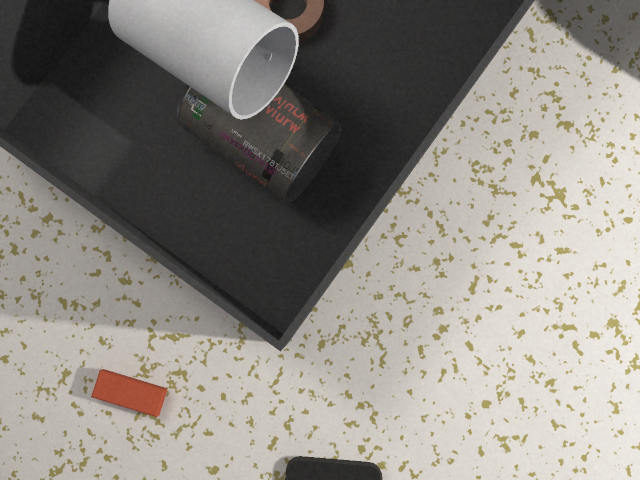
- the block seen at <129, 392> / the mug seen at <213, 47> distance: 279 millimetres
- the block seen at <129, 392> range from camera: 561 millimetres
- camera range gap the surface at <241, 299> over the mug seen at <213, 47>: 130 millimetres
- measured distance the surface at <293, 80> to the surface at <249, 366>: 240 millimetres
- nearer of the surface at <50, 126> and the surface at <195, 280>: the surface at <195, 280>
